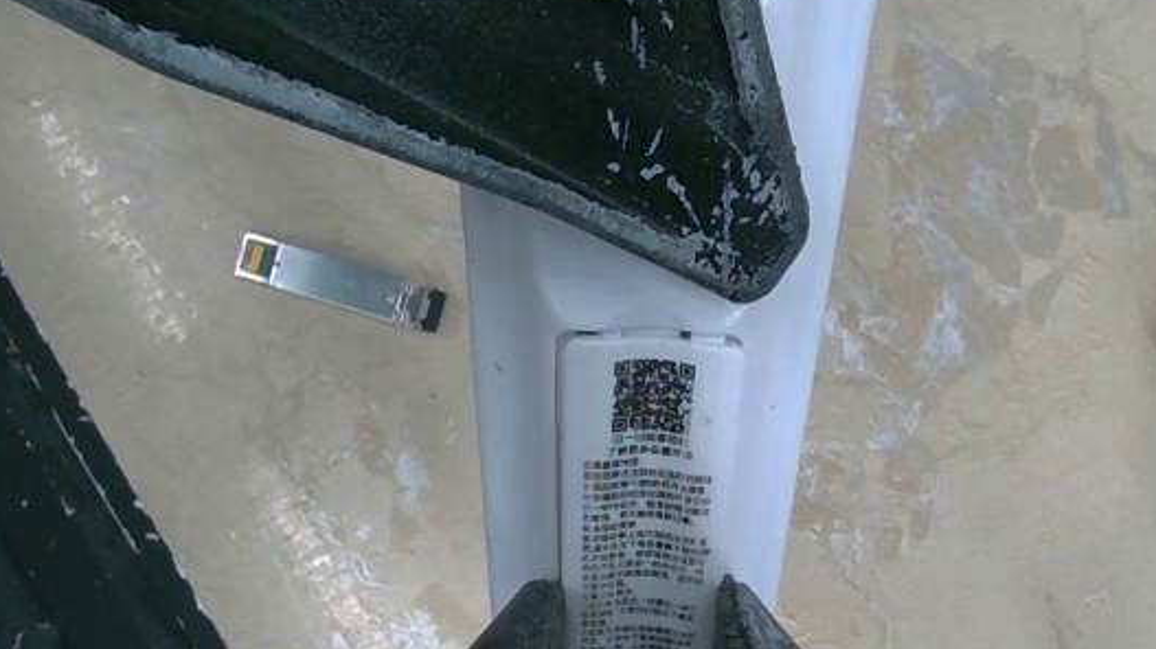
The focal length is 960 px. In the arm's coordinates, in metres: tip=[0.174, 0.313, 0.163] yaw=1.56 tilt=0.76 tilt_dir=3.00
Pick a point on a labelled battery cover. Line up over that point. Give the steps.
Labelled battery cover: at (648, 391)
Where the gripper would land: (644, 604)
Offset right in the picture: about -0.002 m
Offset up in the picture: about 0.034 m
Picture right, in the arm's axes = (cos(yaw), sin(yaw)) = (cos(1.56), sin(1.56)) = (0.011, 1.000)
Picture up, in the arm's axes = (-sin(yaw), cos(yaw)) = (-1.000, 0.011)
Move = offset right * picture right + offset up * picture up = -0.002 * (0.011, 1.000) + 0.034 * (-1.000, 0.011) = (-0.034, -0.002) m
New position = tip + move = (0.174, 0.313) + (-0.034, -0.002) = (0.140, 0.311) m
Distance to move = sqrt((-0.034)^2 + (-0.002)^2) = 0.034 m
Lined up already (within 0.02 m)? 0.034 >= 0.02, so no
